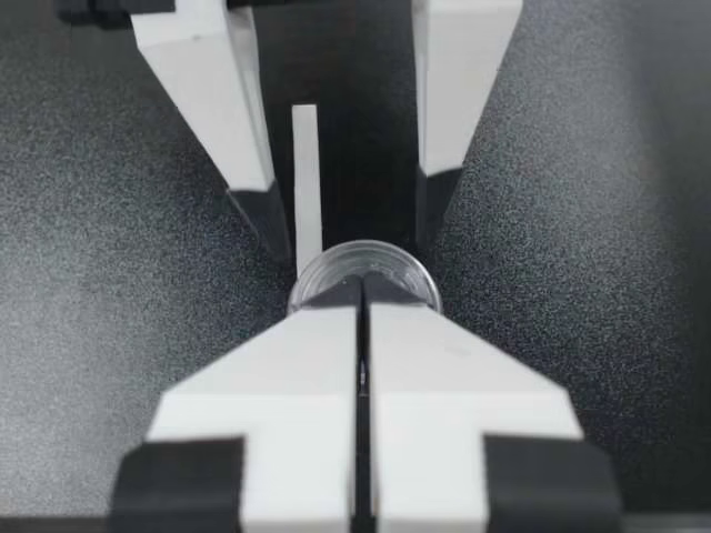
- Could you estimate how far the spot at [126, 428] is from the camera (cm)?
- roughly 22.4 centimetres
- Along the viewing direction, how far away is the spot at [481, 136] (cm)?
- roughly 25.1 centimetres
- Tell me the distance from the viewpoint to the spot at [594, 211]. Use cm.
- roughly 24.2 centimetres
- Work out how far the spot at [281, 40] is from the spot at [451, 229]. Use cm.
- roughly 9.8 centimetres
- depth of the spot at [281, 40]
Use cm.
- roughly 26.6 centimetres
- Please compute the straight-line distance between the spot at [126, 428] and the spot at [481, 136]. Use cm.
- roughly 15.5 centimetres
